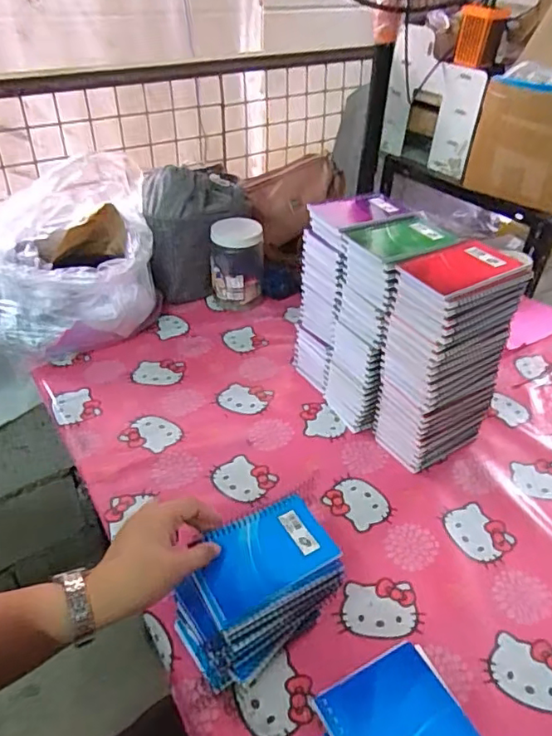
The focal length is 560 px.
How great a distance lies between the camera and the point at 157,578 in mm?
475

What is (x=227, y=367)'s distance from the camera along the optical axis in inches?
37.50

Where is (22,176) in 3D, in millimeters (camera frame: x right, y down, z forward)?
(-437, -331, 960)

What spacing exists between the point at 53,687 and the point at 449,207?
157.8cm

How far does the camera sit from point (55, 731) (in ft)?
3.736

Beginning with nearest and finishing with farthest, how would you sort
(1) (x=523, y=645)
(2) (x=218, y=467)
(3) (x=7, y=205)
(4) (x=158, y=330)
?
(1) (x=523, y=645) → (2) (x=218, y=467) → (3) (x=7, y=205) → (4) (x=158, y=330)

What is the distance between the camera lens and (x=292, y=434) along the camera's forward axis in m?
0.822

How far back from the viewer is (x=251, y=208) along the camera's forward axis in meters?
1.065

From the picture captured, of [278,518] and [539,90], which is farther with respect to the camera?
[539,90]

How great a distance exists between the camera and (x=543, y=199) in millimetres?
1074

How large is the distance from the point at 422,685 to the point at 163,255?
2.800ft

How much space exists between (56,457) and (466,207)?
4.230 ft

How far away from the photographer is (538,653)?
0.573m

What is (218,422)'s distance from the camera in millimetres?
844

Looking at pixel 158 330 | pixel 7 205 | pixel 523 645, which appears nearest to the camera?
pixel 523 645

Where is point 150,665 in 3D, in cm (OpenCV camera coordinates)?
(-28.1, 66.5, 124.6)

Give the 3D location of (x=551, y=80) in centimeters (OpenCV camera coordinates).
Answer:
(49.4, -51.7, 99.4)

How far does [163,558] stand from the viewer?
0.483 m

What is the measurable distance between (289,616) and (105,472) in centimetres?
34.1

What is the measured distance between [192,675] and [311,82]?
1.174 meters

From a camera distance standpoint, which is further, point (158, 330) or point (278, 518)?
point (158, 330)

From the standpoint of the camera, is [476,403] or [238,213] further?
[238,213]

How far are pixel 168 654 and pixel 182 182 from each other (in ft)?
2.547
